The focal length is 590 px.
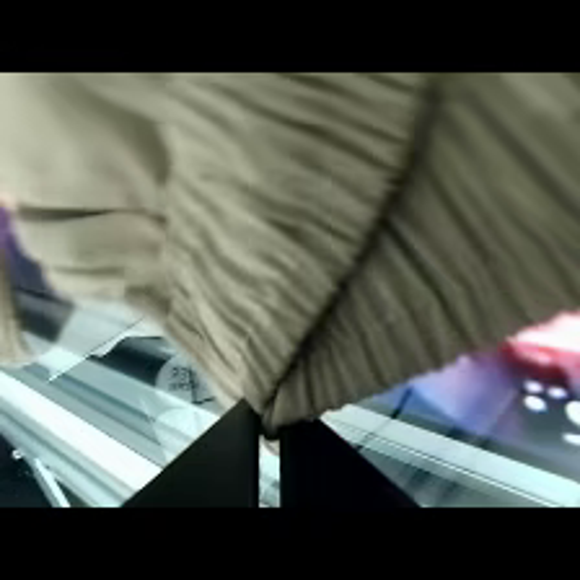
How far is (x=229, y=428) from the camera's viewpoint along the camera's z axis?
13.8 centimetres

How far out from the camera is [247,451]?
127 millimetres

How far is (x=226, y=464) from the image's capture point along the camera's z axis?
0.389 feet

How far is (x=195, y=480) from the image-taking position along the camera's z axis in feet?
0.366

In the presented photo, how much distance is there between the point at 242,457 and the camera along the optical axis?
12.3 centimetres

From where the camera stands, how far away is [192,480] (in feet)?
0.366

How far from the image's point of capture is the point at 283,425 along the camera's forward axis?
0.142 metres
